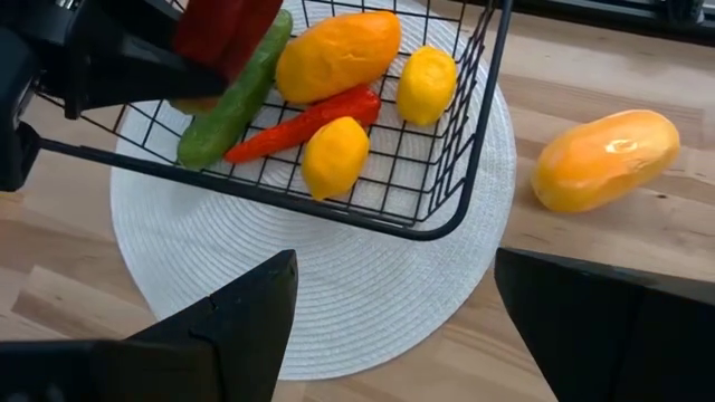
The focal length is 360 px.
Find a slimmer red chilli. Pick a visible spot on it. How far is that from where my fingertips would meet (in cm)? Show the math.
Where the fingertips would meet: at (398, 264), depth ~ 10.9 cm
Slimmer red chilli: at (304, 124), depth ~ 31.7 cm
Ahead = object depth - fingertip depth = 31.7 - 10.9 = 20.8 cm
Right of the fingertips ~ -6.3 cm
Down from the fingertips ~ -8.7 cm
Total distance = sqrt(ahead**2 + right**2 + down**2) = sqrt(20.8**2 + (-6.3)**2 + (-8.7)**2) = 23.4 cm
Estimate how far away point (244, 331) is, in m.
0.068
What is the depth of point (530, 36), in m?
0.335
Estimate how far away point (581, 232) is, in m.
0.288
